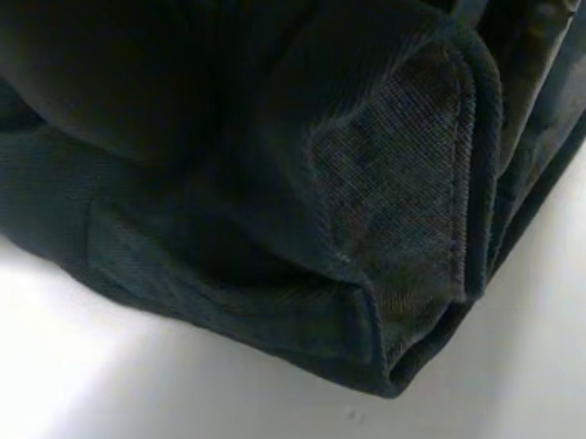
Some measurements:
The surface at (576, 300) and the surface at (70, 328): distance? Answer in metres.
Roughly 0.101 metres.
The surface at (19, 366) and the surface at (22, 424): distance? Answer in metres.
Roughly 0.010 metres.
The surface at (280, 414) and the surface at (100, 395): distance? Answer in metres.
Roughly 0.031 metres.
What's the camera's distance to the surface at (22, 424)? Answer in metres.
Roughly 0.108 metres.
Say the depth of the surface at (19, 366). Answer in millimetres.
Roughly 112 millimetres.
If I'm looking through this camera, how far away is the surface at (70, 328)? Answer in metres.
Roughly 0.116 metres.
